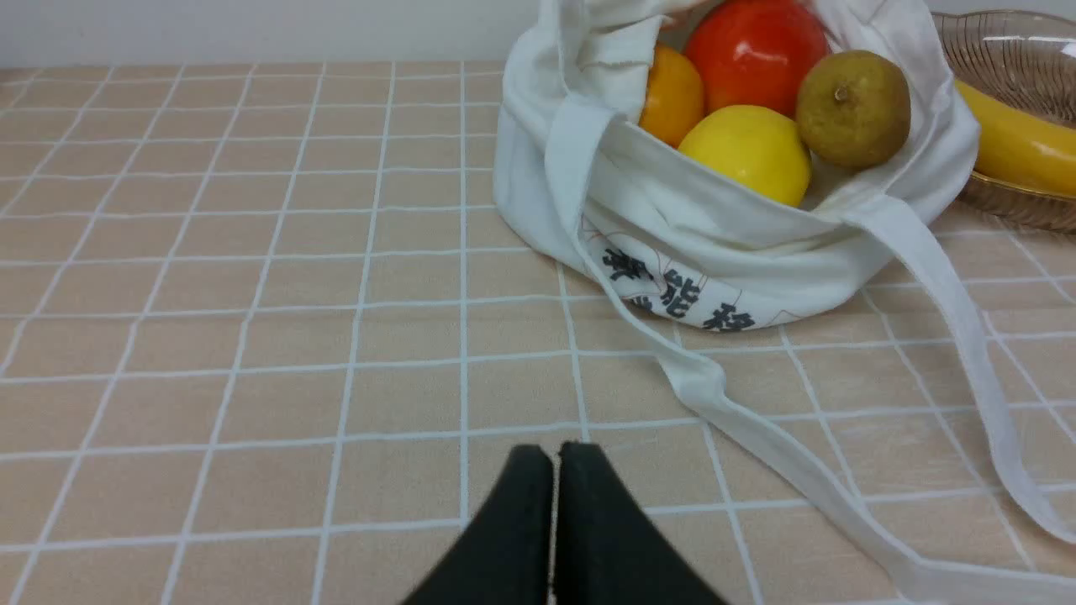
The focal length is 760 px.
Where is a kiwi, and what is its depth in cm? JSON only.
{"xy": [853, 103], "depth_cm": 33.1}
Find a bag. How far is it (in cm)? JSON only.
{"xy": [696, 250], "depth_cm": 32.8}
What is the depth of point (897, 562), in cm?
25.7
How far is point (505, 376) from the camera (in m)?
0.33
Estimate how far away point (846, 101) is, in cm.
33.2
